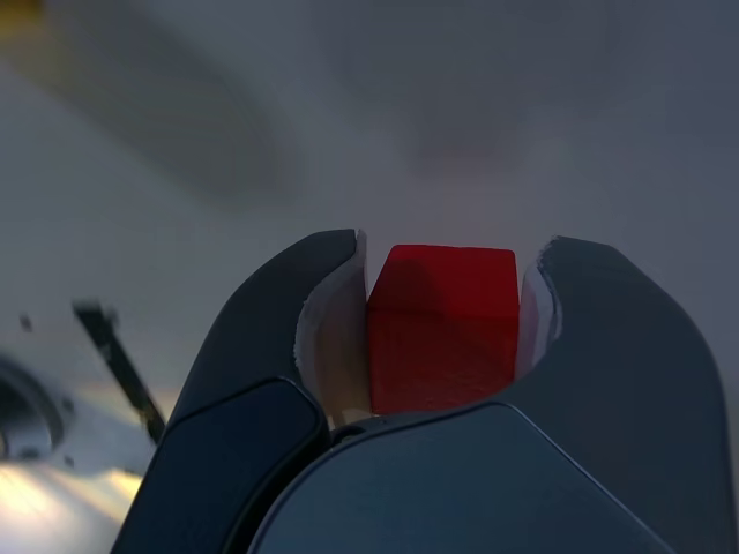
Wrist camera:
point (110, 149) further from lens than point (426, 79)
Reply YES or NO.
Answer: YES
How much distance separates the camera from point (409, 451), in m?
Answer: Approximately 0.061 m
Tell me how far into the scene point (551, 42) sits, measured from the camera. [m]
Answer: Approximately 0.138 m
How far away does point (229, 462) sit from the point where this was shot, in m?
Answer: Approximately 0.066 m
Tell me: point (402, 99) or point (122, 254), which is nearer the camera?
Answer: Point (402, 99)
How far off is point (409, 451) from point (426, 79), in m?
Answer: Approximately 0.128 m
